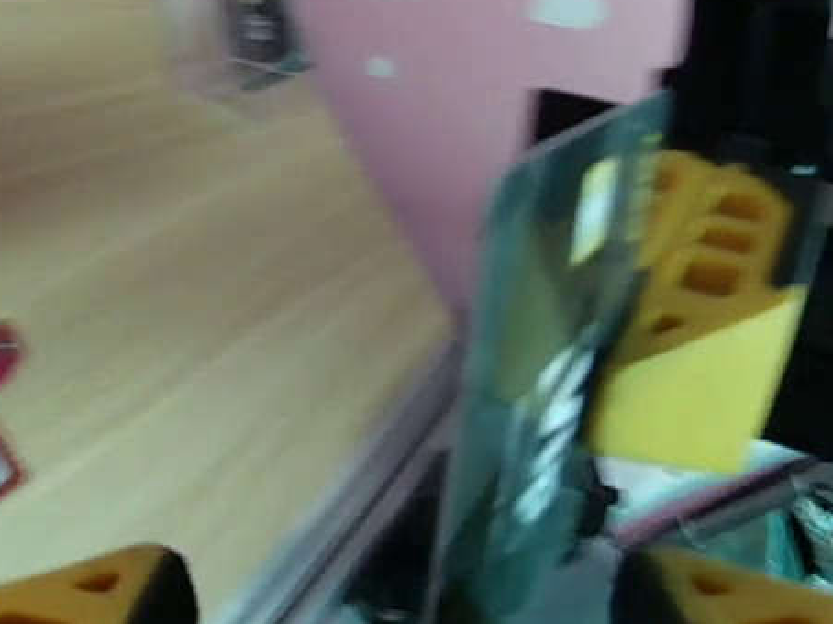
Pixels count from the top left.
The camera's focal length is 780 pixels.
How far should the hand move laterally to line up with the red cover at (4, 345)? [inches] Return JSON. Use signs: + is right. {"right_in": -6.7}
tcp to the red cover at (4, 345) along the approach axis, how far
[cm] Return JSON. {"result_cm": 18.3}
